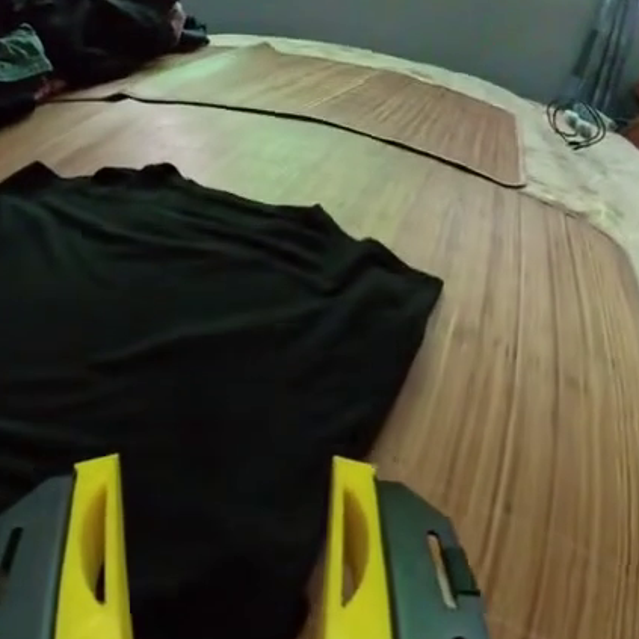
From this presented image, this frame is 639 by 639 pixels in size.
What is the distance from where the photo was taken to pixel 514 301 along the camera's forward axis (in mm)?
442

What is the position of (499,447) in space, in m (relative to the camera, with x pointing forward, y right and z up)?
(0.297, 0.137, -0.085)

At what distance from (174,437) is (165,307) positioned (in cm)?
12.8

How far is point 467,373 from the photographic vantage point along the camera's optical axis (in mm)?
348

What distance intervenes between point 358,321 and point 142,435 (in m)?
0.192

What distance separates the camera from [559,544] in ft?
0.796

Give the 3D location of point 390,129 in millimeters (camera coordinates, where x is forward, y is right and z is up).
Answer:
(764, 134, 347)

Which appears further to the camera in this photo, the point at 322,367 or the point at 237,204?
the point at 237,204

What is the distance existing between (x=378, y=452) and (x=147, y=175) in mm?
443

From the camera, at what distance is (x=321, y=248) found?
1.415ft

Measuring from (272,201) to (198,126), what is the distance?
0.293 meters

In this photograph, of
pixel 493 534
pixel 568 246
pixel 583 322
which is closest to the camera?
pixel 493 534

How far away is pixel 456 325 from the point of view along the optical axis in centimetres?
39.3

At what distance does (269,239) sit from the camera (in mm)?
429

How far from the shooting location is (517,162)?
2.595 ft

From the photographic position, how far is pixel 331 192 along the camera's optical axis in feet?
1.777

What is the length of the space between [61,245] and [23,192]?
164 mm

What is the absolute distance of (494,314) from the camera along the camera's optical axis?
1.368 feet

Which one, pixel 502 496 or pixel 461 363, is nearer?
pixel 502 496

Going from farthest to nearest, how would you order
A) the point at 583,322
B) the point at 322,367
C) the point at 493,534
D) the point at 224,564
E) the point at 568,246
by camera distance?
the point at 568,246
the point at 583,322
the point at 322,367
the point at 493,534
the point at 224,564

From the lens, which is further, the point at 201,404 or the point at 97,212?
the point at 97,212

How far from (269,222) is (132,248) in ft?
0.465

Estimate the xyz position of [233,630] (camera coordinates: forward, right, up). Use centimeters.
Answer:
(17.1, -4.0, -15.6)
